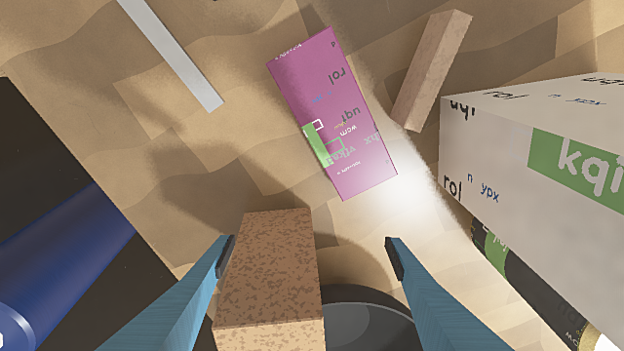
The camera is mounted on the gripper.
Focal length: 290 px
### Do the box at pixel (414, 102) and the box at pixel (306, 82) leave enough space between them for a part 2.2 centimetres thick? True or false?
false

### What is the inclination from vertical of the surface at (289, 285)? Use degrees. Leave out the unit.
0

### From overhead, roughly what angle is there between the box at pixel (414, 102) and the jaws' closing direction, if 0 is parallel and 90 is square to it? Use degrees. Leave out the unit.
74

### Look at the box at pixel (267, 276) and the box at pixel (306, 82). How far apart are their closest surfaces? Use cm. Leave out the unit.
2.6

